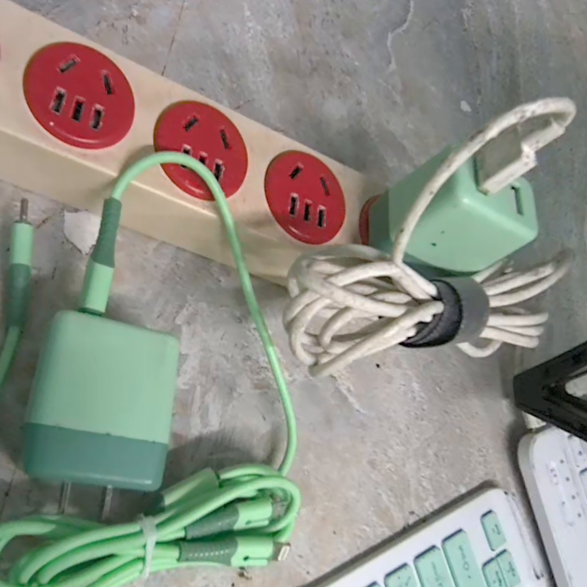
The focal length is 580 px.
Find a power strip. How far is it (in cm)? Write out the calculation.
Position in the image: (19, 101)
Opposite edges: (69, 204), (137, 65)
Span in pixels = sqrt((137 - 69)**2 + (204 - 65)**2) = 155 px
True span ~ 5.3 cm
Depth = focal length * true span / span in pixels = 580 * 5.3 / 155 = 19.8 cm
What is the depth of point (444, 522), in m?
0.247
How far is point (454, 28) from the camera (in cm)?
37.1
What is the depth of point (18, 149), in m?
0.188
